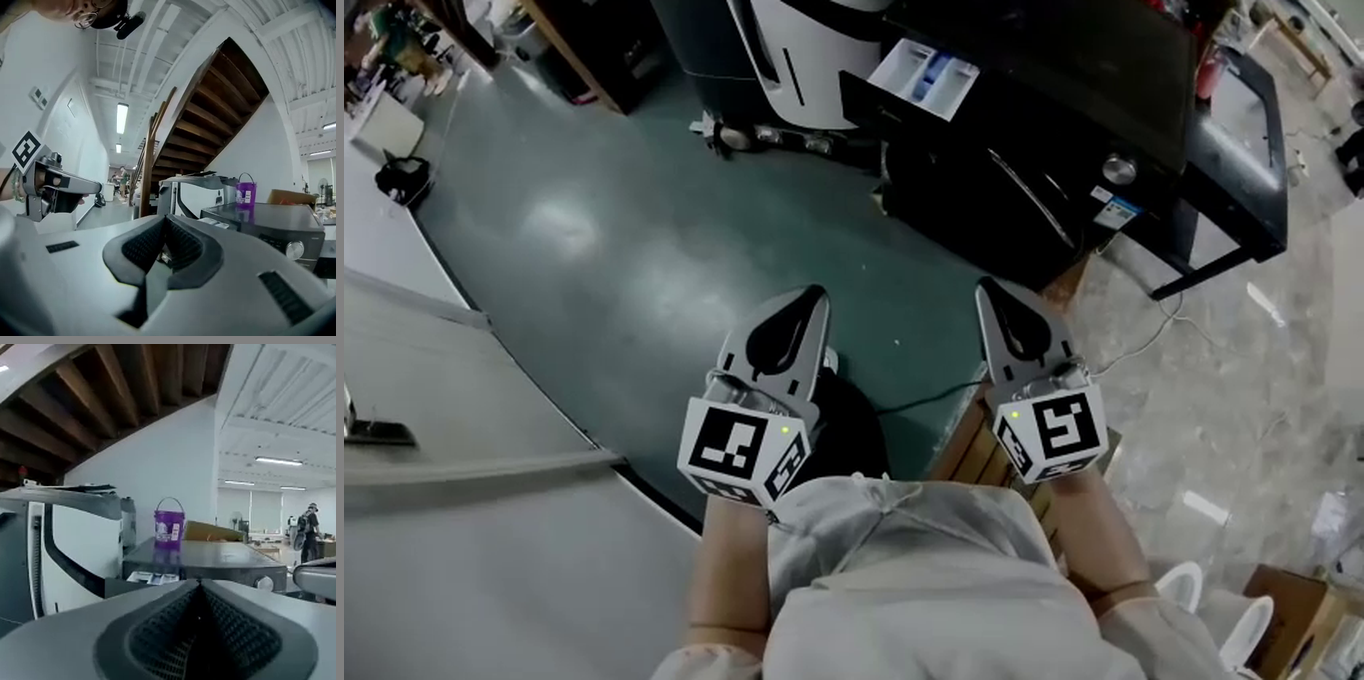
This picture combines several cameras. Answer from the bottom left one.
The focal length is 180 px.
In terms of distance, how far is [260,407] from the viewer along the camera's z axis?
2191mm

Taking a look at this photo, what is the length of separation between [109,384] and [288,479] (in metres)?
5.45

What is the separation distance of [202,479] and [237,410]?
55.78 inches

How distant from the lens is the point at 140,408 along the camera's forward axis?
71.05 inches

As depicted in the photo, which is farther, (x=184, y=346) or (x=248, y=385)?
(x=248, y=385)

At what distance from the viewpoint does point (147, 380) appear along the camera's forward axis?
1318mm

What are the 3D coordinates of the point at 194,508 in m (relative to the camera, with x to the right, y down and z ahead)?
(0.298, -0.038, 2.050)

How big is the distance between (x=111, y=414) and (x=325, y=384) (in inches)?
98.62

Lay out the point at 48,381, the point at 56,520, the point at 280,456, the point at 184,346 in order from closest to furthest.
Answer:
1. the point at 56,520
2. the point at 48,381
3. the point at 184,346
4. the point at 280,456

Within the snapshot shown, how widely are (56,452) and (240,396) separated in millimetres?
2079

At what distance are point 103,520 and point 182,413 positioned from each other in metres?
1.75

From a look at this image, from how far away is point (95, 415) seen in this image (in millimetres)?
1439

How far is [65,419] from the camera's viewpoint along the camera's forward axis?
135.8cm

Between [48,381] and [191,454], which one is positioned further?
[191,454]

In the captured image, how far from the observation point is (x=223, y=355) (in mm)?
1342

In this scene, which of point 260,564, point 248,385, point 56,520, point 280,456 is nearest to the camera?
point 260,564

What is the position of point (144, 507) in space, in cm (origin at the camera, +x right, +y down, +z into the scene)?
(-25.8, -5.2, 205.4)

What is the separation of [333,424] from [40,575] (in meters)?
3.94

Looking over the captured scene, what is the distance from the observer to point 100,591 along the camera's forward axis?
0.78 m

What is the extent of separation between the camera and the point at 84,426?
1640 millimetres

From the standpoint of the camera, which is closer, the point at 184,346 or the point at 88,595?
the point at 88,595

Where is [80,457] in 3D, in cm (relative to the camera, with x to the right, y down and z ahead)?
(-104.8, -61.2, 201.6)

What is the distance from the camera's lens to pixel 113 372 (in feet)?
3.59
